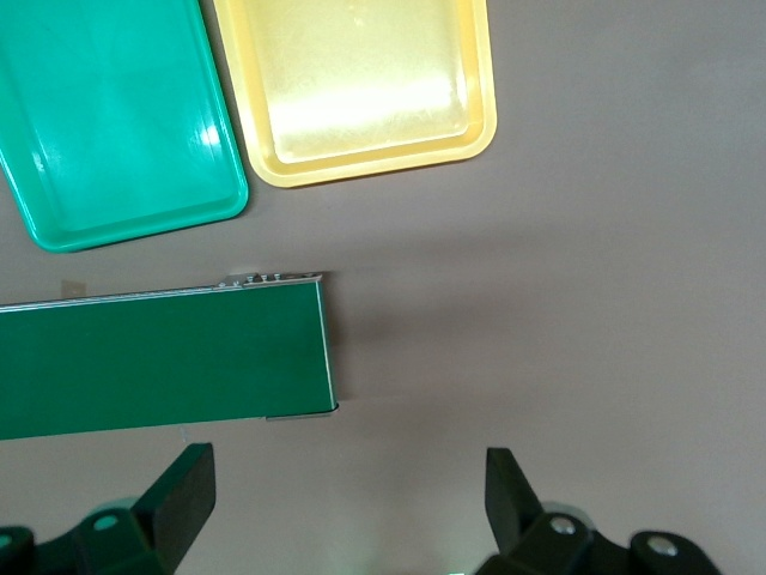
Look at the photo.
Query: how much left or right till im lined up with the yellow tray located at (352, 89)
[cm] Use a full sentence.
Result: To be in line with the yellow tray located at (352, 89), the fingertips should slide 2.2 cm to the left.
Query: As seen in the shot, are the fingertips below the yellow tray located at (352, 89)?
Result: Yes.
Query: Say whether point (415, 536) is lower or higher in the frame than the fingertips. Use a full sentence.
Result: Point (415, 536) is lower in the frame.
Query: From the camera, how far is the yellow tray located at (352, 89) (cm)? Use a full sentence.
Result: The camera sees the yellow tray located at (352, 89) at a depth of 49.8 cm.
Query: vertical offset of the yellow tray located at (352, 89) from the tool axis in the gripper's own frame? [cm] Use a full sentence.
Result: The up/down move of the end effector in its own frame that lines it up with the yellow tray located at (352, 89) is 23.5 cm up.
